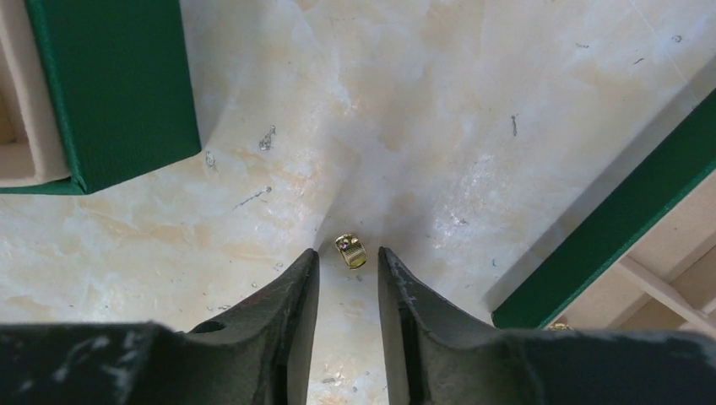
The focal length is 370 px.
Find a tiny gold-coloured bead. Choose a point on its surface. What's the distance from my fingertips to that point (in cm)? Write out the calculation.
Where the fingertips would meet: at (348, 255), depth ≈ 14.9 cm
Tiny gold-coloured bead: at (351, 249), depth ≈ 15.0 cm
Forward = object depth − fingertip depth = 15.0 − 14.9 = 0.1 cm
Right of the fingertips ≈ 0.1 cm
Down from the fingertips ≈ -0.2 cm
Total distance = √(forward² + right² + down²) = √(0.1² + 0.1² + (-0.2)²) = 0.2 cm
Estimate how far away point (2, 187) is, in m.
0.089
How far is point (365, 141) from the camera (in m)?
0.137
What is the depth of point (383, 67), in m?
0.128
